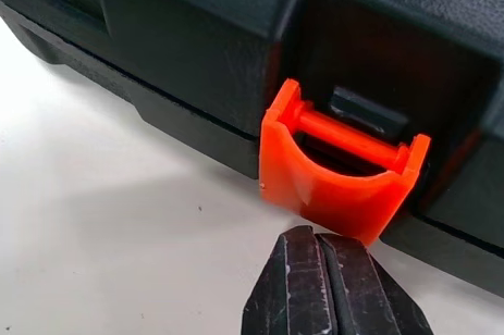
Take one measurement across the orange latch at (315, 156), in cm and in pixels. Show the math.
Real size ≈ 2.5 cm
Edges: (260, 133), (407, 195)
Size in pixels = √((407 − 260)² + (195 − 133)²) = 160 px
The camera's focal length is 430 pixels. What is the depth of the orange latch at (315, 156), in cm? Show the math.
Depth = focal length × real size / size in pixels = 430 × 2.5 / 160 = 6.7 cm
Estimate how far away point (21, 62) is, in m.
0.133
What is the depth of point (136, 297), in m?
0.109
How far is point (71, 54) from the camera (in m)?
0.098
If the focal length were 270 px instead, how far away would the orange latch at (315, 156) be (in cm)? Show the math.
Depth = focal length × real size / size in pixels = 270 × 2.5 / 160 = 4.2 cm
